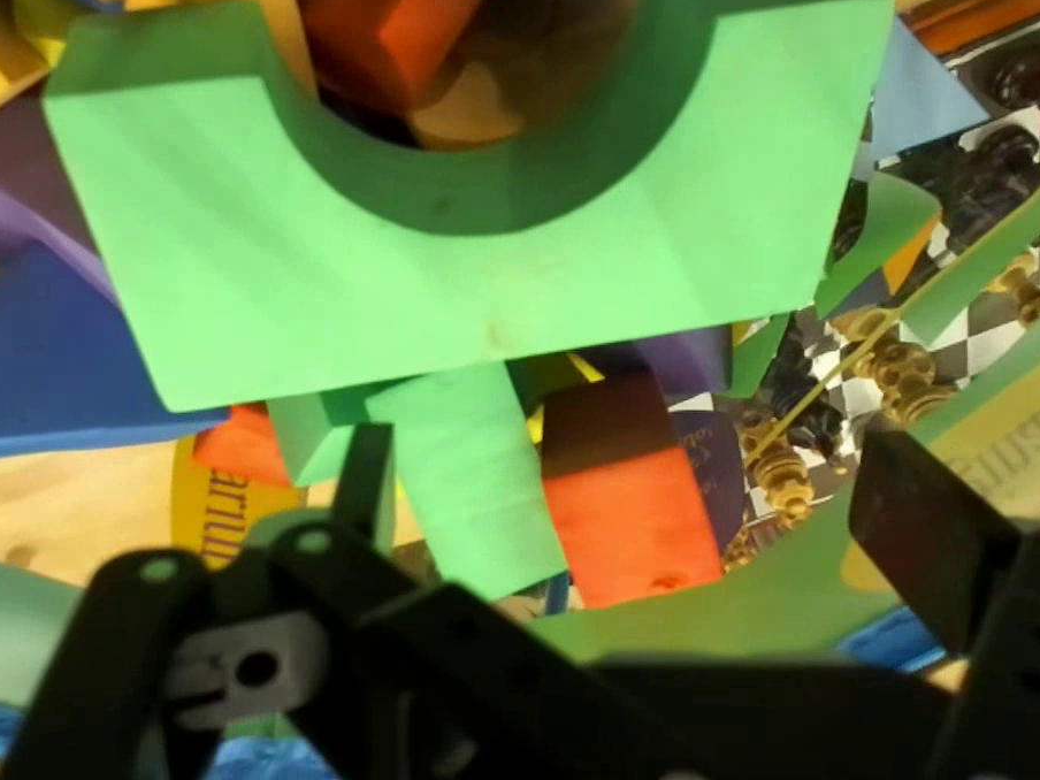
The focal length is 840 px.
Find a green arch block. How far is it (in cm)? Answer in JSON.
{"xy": [449, 284], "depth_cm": 17.8}
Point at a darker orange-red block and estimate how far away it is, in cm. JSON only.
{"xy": [385, 21], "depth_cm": 16.9}
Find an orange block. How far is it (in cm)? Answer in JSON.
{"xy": [633, 514], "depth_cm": 21.0}
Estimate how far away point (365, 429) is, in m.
0.150
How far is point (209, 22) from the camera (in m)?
0.160
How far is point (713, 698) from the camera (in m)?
0.089
